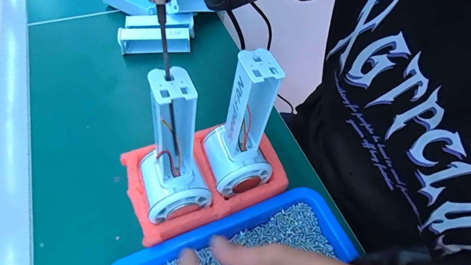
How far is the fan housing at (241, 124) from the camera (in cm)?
25.2
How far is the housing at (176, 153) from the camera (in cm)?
22.3
